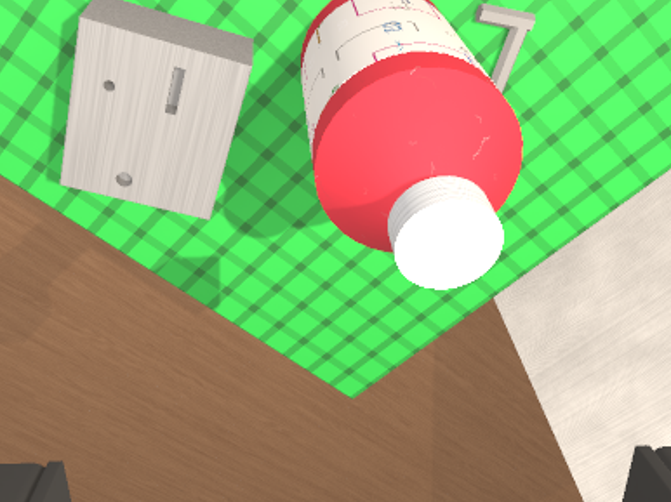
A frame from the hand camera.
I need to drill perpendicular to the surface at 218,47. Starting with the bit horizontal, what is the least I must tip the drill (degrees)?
1 degree
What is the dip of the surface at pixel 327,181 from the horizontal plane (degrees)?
54 degrees
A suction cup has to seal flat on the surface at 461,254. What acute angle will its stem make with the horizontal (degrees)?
90 degrees
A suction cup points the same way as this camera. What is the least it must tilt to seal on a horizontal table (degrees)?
36 degrees
